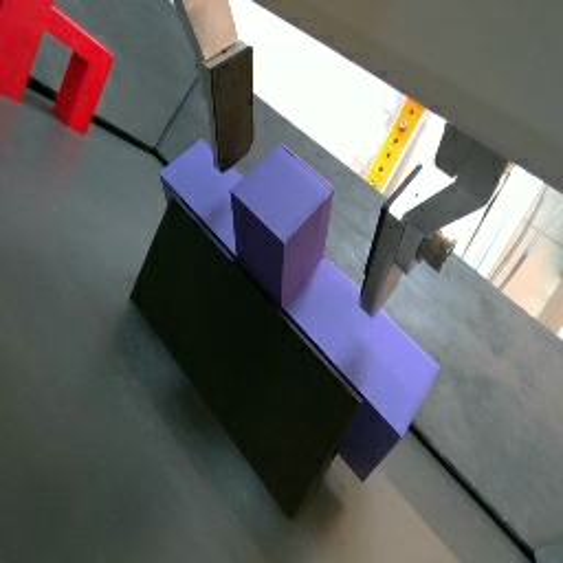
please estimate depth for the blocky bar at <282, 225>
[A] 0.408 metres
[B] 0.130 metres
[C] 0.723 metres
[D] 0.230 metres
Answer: [B] 0.130 metres
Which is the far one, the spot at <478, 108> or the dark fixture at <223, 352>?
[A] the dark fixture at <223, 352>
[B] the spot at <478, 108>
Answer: [A] the dark fixture at <223, 352>
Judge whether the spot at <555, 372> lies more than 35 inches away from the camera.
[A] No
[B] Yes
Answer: [A] No
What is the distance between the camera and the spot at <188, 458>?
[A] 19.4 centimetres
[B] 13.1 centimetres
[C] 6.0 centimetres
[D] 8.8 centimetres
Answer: [B] 13.1 centimetres
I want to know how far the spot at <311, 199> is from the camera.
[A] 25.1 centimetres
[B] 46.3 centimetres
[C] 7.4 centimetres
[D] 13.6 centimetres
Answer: [D] 13.6 centimetres
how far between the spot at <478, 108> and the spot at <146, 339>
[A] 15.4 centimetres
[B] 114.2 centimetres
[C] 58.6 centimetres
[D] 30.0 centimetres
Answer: [A] 15.4 centimetres
